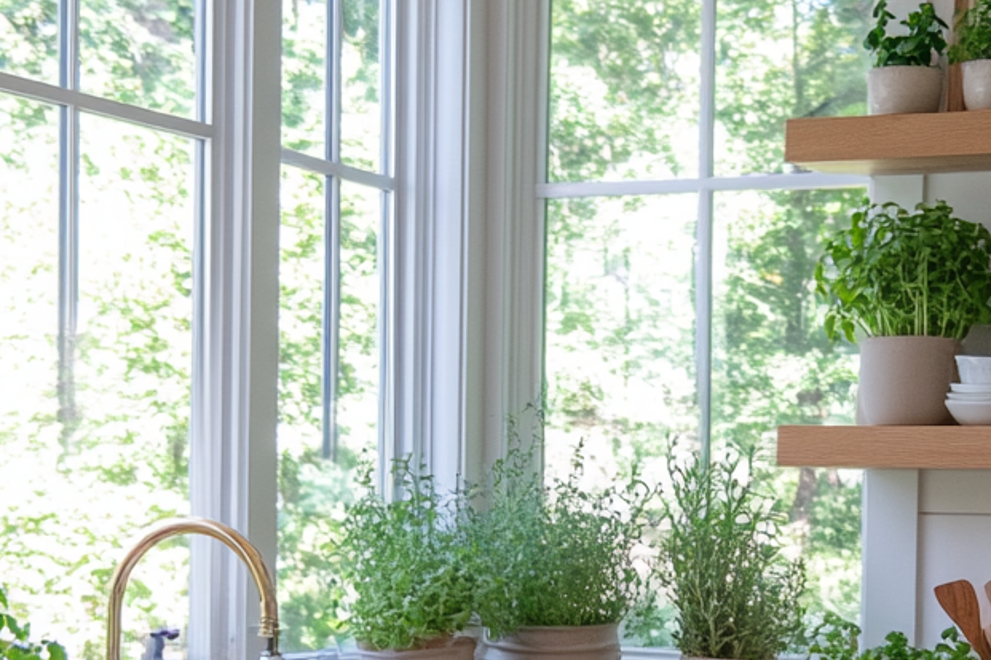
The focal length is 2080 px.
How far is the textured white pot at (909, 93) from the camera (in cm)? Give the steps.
Opposite edges: (867, 90), (942, 88)
Real span ≈ 13.0 cm
Span in pixels = sqrt((942 - 867)^2 + (90 - 88)^2) = 75 px
Depth = focal length * real span / span in pixels = 2080 * 13.0 / 75 = 360.5 cm
